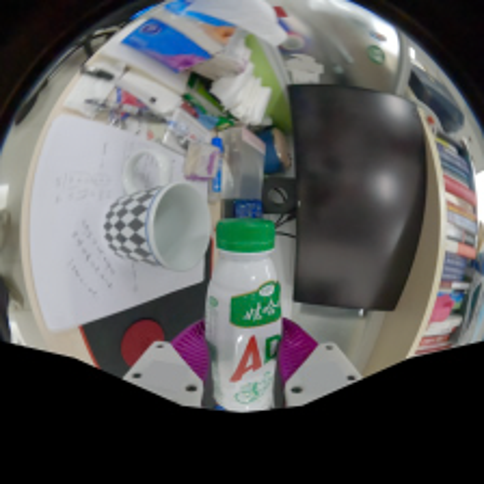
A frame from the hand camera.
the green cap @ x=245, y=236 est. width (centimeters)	1.7
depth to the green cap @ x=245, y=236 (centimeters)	9.7
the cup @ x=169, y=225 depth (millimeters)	195
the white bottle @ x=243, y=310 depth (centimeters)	9.5
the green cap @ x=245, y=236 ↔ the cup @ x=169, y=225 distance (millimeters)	129
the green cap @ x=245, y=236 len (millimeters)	30
